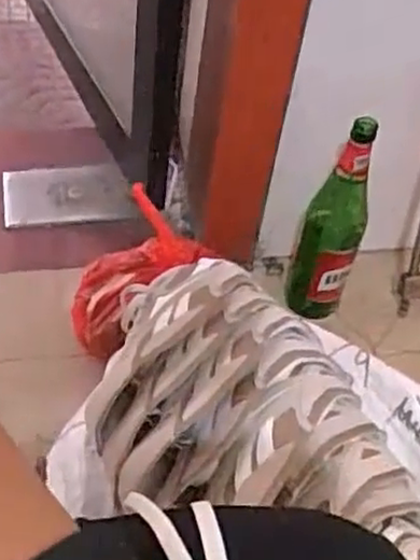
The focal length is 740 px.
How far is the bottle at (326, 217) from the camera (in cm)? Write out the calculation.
Edge pixels: (373, 118), (300, 315)
Actual span ≈ 25.3 cm
Span in pixels = √((373 − 300)² + (315 − 118)²) = 210 px
Depth = focal length × actual span ÷ span in pixels = 740 × 25.3 ÷ 210 = 89.2 cm
